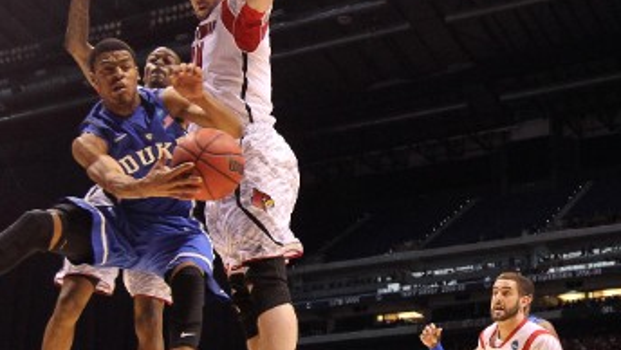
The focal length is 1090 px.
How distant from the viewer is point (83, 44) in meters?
6.05

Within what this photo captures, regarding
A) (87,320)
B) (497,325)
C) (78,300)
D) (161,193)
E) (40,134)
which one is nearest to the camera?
(161,193)

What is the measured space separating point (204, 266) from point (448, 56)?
26.3 metres

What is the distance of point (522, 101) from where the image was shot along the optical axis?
117 ft

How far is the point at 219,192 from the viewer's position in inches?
184

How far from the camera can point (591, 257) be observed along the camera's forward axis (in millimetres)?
35828

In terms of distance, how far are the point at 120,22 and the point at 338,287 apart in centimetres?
1683

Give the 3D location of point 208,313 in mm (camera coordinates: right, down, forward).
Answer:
(-2588, 3508, 27695)

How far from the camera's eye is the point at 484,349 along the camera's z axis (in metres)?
7.81

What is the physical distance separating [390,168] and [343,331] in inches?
259

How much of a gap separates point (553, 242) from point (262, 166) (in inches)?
1290

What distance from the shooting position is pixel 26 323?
79.5ft

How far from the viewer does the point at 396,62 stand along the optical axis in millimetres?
31741

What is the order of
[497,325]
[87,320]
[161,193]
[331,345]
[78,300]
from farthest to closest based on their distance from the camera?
1. [331,345]
2. [87,320]
3. [497,325]
4. [78,300]
5. [161,193]

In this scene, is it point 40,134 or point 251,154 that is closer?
point 251,154

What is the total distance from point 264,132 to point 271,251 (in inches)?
23.1

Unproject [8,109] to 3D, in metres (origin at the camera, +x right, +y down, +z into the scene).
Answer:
(-8.82, -1.92, 32.00)

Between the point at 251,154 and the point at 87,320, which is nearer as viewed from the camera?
the point at 251,154

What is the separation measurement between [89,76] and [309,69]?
87.1 feet

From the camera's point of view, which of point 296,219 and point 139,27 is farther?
point 296,219

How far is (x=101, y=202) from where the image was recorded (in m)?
5.48

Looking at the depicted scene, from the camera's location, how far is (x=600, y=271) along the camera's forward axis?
35.3 meters

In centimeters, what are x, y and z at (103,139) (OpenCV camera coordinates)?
(-101, -17, 535)
